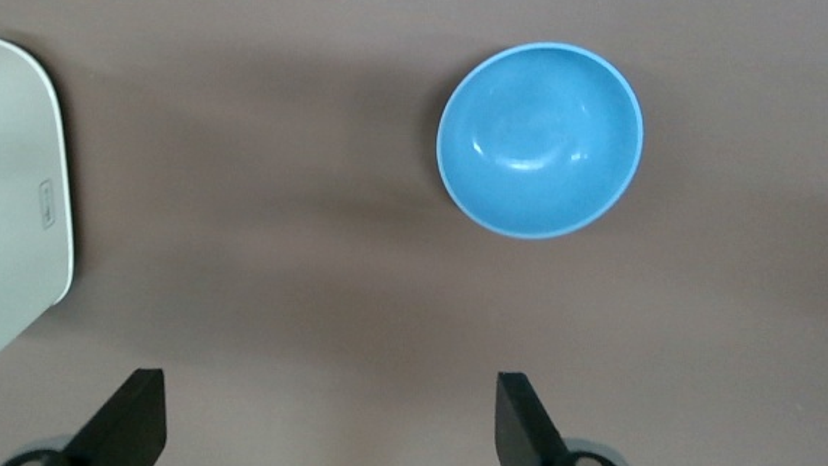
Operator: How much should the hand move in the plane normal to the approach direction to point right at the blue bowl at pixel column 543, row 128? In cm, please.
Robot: 13.8 right, 7.2 up
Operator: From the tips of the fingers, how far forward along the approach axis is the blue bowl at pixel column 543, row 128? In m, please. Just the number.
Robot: 0.257
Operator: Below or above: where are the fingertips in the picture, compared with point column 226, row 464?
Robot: above
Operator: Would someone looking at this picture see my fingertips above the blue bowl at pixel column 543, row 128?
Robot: no
